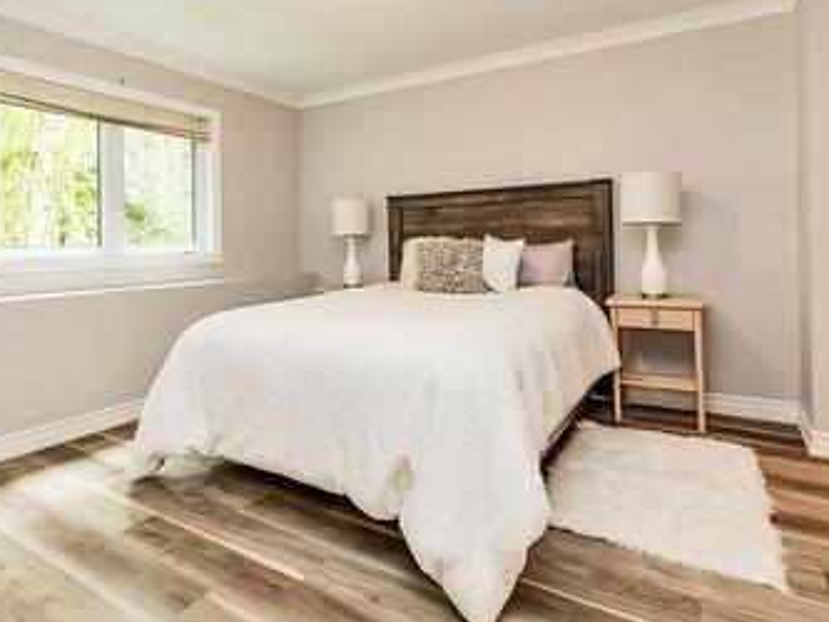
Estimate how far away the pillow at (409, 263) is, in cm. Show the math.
Edges: (414, 237), (407, 286)
Actual span ≈ 34.7 cm
Span in pixels = √((414 − 407)² + (286 − 237)²) = 49 px
Focal length ≈ 530 px
Distance from the camera = focal length × actual span ÷ span in pixels = 530 × 34.7 ÷ 49 = 375.3 cm
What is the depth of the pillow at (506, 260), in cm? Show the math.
Edges: (502, 239), (502, 292)
Actual span ≈ 33.6 cm
Span in pixels = 292 − 239 = 53 px
Distance from the camera = focal length × actual span ÷ span in pixels = 530 × 33.6 ÷ 53 = 336.0 cm
